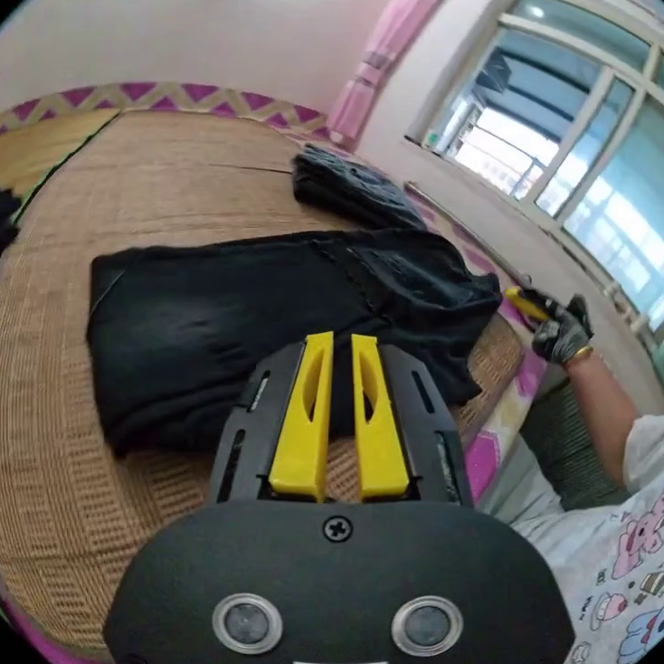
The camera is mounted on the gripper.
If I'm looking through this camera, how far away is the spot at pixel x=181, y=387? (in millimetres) The depth is 167 millimetres.
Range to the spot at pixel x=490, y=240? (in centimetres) Estimated at 107.2 centimetres.
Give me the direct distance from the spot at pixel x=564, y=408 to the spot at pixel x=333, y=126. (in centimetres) Around 222.8 centimetres.
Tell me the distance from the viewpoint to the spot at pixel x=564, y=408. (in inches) Roughly 33.6 inches.
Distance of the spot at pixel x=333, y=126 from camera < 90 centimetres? No
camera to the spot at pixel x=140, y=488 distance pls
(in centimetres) 12.9 centimetres, roughly.
